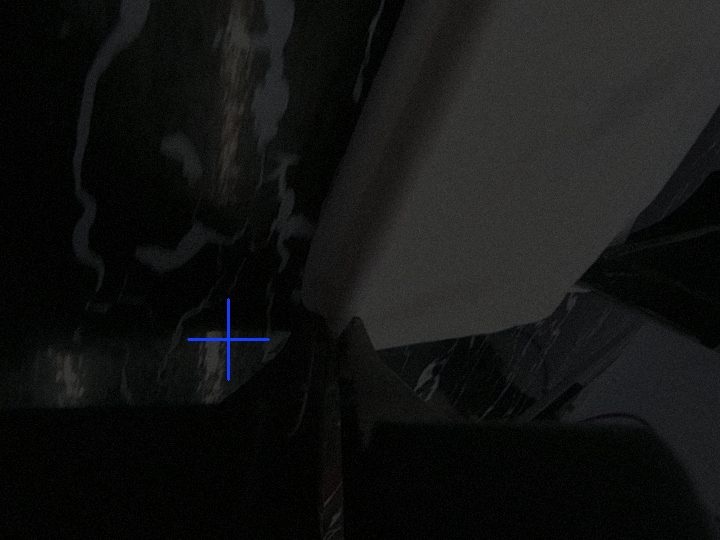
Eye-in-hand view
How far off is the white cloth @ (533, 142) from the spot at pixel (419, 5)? 0.072 m
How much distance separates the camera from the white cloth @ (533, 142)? 0.160 m
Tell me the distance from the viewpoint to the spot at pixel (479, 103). 0.129 m
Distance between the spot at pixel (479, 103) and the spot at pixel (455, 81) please 0.018 m
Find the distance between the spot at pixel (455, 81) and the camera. 0.114 m
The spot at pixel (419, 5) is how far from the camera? 0.104 m
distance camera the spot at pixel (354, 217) 0.123 m
